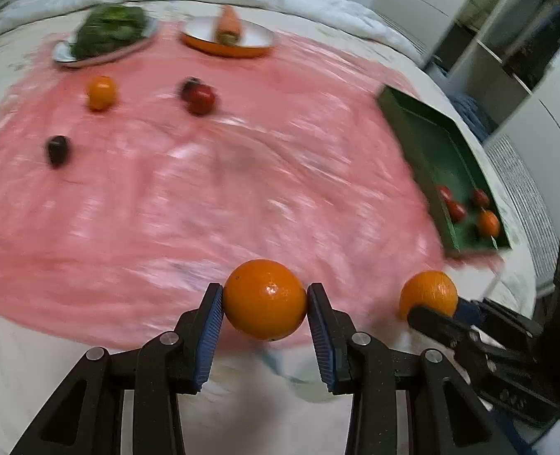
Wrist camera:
Which one's further back, the surface at (276, 250) or the surface at (89, 339)?
A) the surface at (89, 339)
B) the surface at (276, 250)
B
Tell me how far it is between the surface at (245, 376) and the surface at (163, 54).
A) 836 mm
B) 3618 mm
C) 1739 mm
D) 402 mm
D
Is the surface at (245, 376) at a shallower depth than the surface at (157, 87)?
A) No
B) Yes
B
Let me know the depth of the surface at (443, 289).
A) 15 mm
B) 66 mm
C) 137 mm
D) 32 mm
C
In this picture, how far from the camera is the surface at (153, 179)?
A) 1019 mm
B) 189 mm
C) 581 mm
D) 331 mm
B
how far away is the surface at (163, 54) from the camera in this shot
A) 279 mm
B) 487 mm
A
